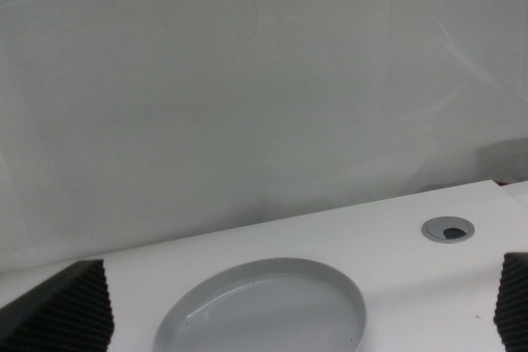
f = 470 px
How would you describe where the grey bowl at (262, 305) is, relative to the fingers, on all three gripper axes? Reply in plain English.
To get to the grey bowl: 3.0 centimeters left, 21.3 centimeters down and 28.3 centimeters forward.
